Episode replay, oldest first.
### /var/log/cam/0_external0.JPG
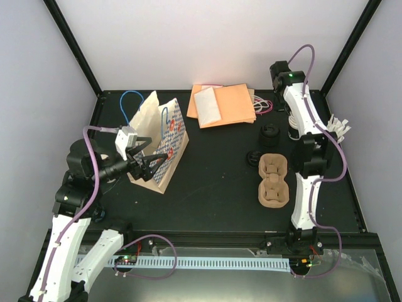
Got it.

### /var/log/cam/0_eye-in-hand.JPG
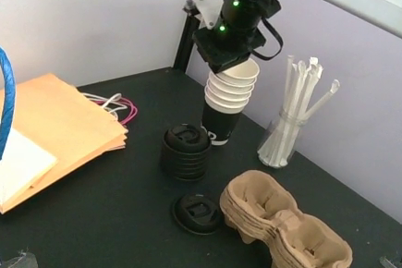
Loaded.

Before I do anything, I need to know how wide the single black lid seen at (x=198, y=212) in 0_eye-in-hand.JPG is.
0.075 m
